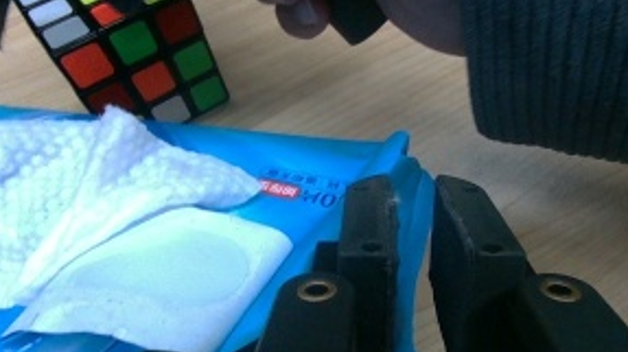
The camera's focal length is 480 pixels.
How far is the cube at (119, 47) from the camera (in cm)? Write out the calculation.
Real size ≈ 5.2 cm
Opposite edges: (63, 70), (195, 17)
Size in pixels = √((195 − 63)² + (70 − 17)²) = 142 px
Distance from the camera = focal length × real size / size in pixels = 480 × 5.2 / 142 = 17.6 cm
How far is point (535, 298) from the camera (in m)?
0.069
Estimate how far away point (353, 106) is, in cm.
22.1
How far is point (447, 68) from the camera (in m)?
0.231
